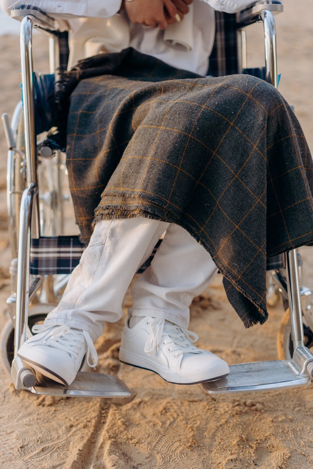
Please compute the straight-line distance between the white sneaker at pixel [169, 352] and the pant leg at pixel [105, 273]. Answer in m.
0.21
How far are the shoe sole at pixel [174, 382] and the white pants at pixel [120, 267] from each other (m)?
0.26
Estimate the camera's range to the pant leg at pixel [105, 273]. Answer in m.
1.56
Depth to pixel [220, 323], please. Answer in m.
2.22
